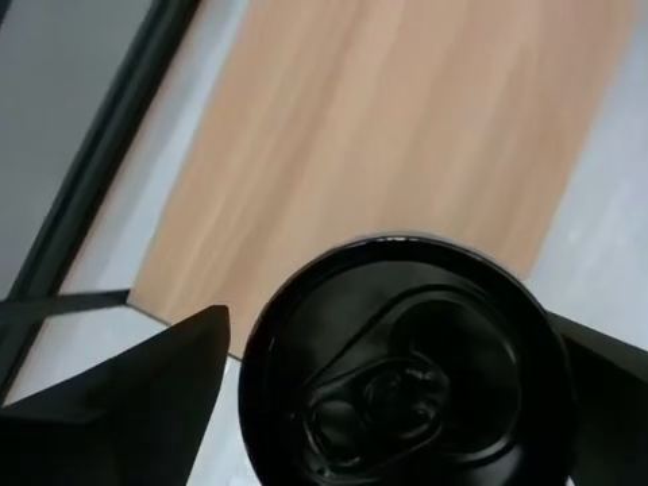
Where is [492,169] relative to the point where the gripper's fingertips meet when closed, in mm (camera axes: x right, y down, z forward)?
(74, -57, 112)

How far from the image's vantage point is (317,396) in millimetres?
78

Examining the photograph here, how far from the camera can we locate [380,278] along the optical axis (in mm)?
81

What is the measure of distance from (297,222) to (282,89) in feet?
0.24

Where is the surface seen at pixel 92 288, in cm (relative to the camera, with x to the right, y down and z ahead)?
(-16.2, 3.2, 30.5)

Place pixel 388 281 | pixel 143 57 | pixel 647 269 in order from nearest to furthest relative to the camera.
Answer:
1. pixel 388 281
2. pixel 647 269
3. pixel 143 57

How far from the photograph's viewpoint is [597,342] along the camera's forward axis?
8.2 centimetres

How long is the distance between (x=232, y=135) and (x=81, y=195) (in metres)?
0.13

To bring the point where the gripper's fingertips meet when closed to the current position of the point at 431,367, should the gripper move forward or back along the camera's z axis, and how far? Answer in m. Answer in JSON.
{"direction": "back", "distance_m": 0.033}

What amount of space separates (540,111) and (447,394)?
19.1cm

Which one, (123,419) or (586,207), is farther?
(586,207)

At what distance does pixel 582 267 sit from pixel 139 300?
25.7cm

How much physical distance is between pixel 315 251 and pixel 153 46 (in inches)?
7.25

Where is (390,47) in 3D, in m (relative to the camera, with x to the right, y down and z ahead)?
(0.036, -0.104, 0.234)

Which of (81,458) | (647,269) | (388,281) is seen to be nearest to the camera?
(81,458)

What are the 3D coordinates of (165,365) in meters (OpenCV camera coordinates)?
(-0.027, 0.021, 0.074)

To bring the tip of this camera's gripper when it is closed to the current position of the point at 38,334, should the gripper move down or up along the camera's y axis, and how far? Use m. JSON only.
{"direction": "down", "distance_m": 0.045}

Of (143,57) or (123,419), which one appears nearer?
(123,419)

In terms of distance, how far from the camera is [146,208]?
11.88 inches

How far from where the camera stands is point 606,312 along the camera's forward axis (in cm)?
24.6

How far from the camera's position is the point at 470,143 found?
0.22 m

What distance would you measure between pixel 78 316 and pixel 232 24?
0.23 metres

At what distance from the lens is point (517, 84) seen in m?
0.22

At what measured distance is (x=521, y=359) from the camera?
0.07 m

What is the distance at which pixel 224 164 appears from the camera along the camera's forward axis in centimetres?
24.8

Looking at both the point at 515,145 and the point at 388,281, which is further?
the point at 515,145

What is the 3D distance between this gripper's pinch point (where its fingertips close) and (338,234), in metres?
0.13
